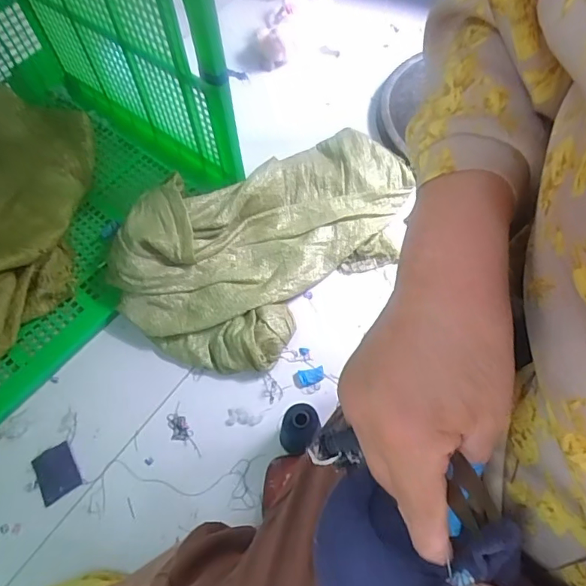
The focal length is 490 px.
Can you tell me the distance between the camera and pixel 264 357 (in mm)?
817

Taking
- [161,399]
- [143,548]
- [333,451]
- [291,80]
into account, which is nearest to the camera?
[333,451]

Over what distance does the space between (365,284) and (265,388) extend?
27.5 centimetres

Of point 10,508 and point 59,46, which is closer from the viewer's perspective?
point 10,508

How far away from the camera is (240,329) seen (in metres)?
0.824

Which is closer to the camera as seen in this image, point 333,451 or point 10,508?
point 333,451

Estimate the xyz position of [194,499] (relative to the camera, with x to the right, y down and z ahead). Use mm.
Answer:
(-150, 316, 745)

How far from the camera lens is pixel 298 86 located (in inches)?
48.10

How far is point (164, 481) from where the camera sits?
759mm

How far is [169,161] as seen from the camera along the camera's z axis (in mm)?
1056

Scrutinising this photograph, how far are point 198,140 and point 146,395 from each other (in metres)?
0.486

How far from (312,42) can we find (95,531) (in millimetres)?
1128

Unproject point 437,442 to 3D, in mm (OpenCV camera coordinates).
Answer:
(59, 61, 200)

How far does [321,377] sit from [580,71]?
0.689 meters

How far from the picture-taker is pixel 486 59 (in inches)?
10.65

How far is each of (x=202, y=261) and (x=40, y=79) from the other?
1.947 ft

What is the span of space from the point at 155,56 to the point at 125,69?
5.15 inches

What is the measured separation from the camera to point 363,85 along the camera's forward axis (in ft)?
4.174

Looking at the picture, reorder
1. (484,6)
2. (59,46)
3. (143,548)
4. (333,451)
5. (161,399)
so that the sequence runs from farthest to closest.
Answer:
1. (59,46)
2. (161,399)
3. (143,548)
4. (484,6)
5. (333,451)

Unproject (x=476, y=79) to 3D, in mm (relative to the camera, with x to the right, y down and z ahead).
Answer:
(101, -117, 268)

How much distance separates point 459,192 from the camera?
0.801 ft

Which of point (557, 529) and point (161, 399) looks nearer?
point (557, 529)

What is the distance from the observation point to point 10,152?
3.003 ft
